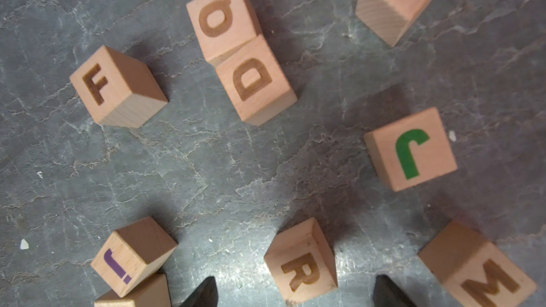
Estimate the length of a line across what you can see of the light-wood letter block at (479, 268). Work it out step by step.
True span ≈ 2.9 cm
Edge pixels: (453, 296), (498, 248)
Span in the image = √((498 − 453)² + (296 − 248)²) = 66 px
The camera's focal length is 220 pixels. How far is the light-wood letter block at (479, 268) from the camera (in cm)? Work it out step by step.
Depth = focal length × true span / span in the image = 220 × 2.9 / 66 = 9.7 cm
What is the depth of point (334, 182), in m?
0.137
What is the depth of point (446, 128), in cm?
12.5
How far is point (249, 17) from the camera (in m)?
0.107
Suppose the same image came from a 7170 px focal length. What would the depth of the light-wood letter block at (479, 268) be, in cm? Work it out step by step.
Depth = focal length × true span / span in the image = 7170 × 2.9 / 66 = 315.0 cm
